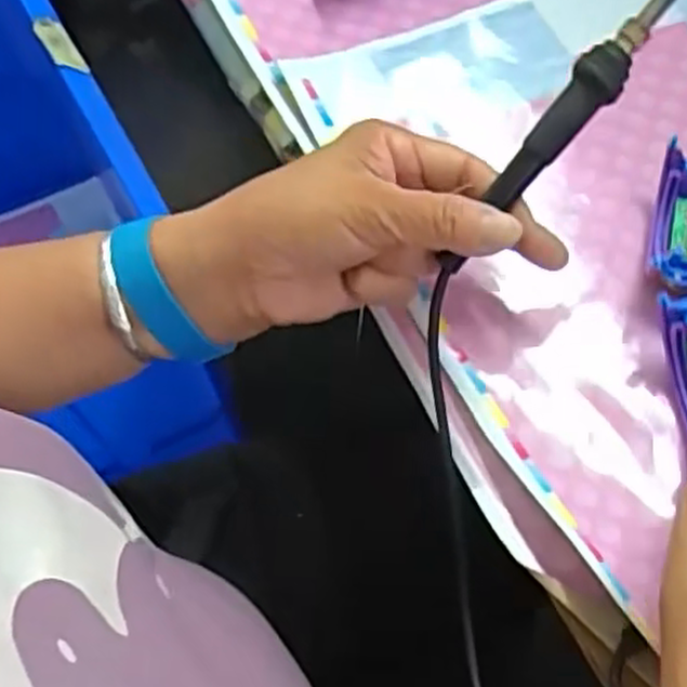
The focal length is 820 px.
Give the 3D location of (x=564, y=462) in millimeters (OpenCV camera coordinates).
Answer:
(104, 56, 369)

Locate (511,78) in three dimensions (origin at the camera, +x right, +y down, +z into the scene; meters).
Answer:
(0.101, -0.152, 0.486)

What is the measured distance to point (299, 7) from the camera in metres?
0.524

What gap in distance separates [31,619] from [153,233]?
17.4 centimetres

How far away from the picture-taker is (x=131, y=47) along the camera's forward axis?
157.9 centimetres

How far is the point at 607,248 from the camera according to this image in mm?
423

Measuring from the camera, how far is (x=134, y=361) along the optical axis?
0.402m

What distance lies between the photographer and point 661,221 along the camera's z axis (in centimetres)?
41.6

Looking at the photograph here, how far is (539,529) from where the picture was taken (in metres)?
0.352

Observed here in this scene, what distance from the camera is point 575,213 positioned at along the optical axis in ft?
1.425

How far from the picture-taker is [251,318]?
0.384 m

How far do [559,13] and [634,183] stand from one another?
0.146 m

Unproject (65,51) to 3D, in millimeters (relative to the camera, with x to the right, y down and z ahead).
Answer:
(-190, -204, 653)

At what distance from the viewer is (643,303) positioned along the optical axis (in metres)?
0.404

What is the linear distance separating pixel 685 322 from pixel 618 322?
0.161 ft
